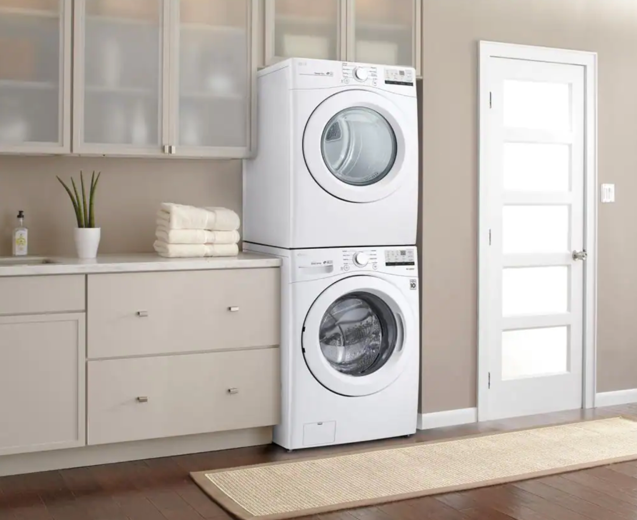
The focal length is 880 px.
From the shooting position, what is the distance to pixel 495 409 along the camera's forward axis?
453cm

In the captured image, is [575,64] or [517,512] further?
[575,64]

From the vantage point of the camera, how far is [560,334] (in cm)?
476

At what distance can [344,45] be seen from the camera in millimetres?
4133

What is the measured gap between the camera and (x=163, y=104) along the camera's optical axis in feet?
12.6

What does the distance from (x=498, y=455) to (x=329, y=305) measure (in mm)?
970

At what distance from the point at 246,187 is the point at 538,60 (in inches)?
65.8

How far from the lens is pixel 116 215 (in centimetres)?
407

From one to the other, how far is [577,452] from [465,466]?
0.57 m

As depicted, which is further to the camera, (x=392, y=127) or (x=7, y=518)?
(x=392, y=127)

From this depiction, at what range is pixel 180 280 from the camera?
12.1 feet

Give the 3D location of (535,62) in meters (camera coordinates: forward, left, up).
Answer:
(4.59, -1.13, 1.03)

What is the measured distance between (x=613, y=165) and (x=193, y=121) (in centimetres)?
237

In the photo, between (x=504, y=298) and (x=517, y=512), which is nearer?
(x=517, y=512)

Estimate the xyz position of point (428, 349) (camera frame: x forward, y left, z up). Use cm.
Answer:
(435, -54, -44)

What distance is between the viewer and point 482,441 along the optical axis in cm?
404

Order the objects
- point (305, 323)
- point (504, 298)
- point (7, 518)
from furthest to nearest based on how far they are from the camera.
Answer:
point (504, 298) → point (305, 323) → point (7, 518)

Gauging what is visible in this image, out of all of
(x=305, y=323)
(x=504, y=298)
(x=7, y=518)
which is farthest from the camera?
(x=504, y=298)

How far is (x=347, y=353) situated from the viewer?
4.03 m

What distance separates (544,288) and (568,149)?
2.49ft

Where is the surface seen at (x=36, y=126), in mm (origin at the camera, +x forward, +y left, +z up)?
(3645, 1164, 549)

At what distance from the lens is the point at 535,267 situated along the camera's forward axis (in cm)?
466

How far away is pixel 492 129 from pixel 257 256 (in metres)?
1.42
